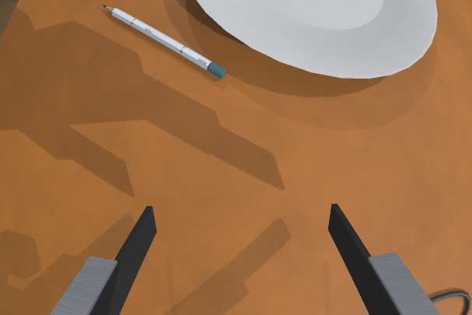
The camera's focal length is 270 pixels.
Question: Current distance from fingertips to the plate located at (318, 1)? (Unit: cm)
Answer: 17.9

Question: How far do I shift left or right to line up with the pencil located at (169, 42)? (Unit: cm) Count right as positive.
Answer: -5.2

Question: Tell me how the hand must move, in its own frame, to be at the spot at pixel (189, 113). (Unit: cm) Positive means right and up and forward.
Answer: (-3.6, 5.2, 5.0)

Question: Would lining up on the spot at pixel (119, 215) mean heading right? (yes/no)
Answer: no

